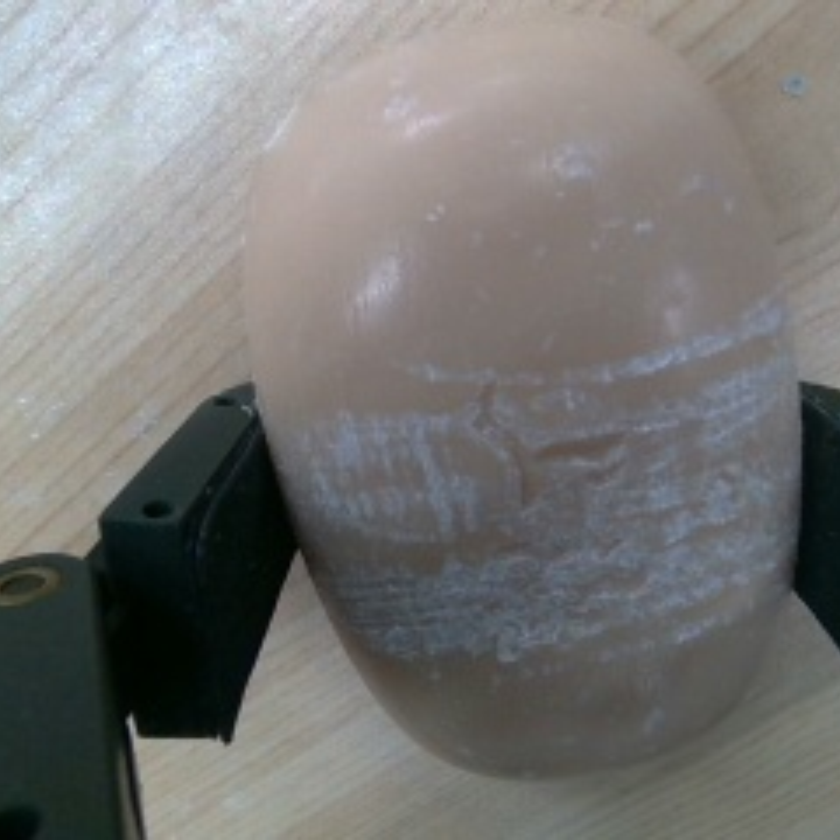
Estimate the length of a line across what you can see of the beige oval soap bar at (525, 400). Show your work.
True size ≈ 5.0 cm
Edges: (273, 451), (787, 348)
Size in the image = √((787 − 273)² + (451 − 348)²) = 524 px
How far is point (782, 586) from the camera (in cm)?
7.9
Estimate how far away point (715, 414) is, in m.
0.068
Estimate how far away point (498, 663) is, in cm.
7.4
